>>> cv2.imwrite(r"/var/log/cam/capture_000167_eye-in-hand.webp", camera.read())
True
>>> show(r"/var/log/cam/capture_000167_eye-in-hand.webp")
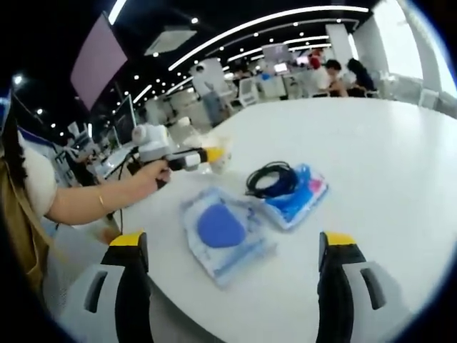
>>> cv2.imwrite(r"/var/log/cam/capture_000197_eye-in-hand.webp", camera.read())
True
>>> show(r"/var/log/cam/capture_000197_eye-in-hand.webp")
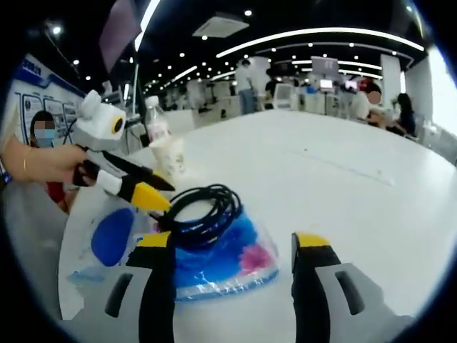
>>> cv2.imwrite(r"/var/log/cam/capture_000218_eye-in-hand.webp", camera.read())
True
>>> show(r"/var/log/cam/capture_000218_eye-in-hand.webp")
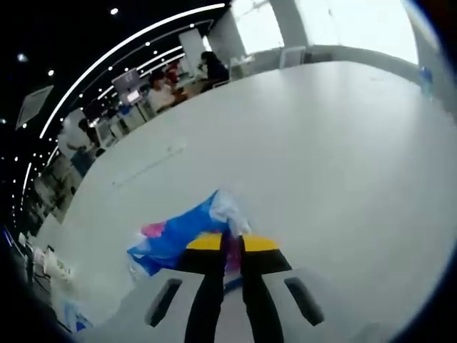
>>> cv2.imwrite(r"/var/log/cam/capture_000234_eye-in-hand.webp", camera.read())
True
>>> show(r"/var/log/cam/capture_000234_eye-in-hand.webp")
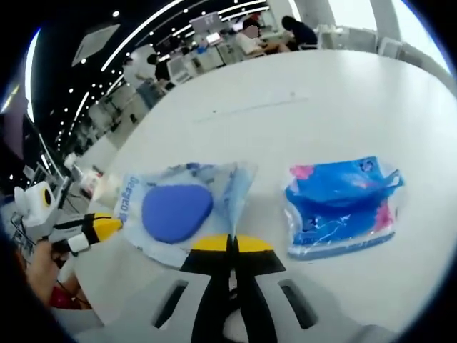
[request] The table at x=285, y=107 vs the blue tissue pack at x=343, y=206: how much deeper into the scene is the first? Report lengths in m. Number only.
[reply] 0.17
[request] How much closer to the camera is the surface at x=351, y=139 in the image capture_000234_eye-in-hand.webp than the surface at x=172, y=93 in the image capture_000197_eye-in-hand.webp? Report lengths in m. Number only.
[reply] 4.08
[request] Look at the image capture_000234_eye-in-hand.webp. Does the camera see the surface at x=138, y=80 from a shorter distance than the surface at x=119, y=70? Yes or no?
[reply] Yes.
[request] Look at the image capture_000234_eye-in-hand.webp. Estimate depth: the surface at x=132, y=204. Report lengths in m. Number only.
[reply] 0.19
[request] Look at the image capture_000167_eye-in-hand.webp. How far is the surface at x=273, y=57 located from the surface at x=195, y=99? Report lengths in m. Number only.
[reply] 2.82
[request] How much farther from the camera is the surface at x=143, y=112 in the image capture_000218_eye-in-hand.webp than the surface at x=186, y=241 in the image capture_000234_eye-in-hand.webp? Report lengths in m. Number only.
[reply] 2.80
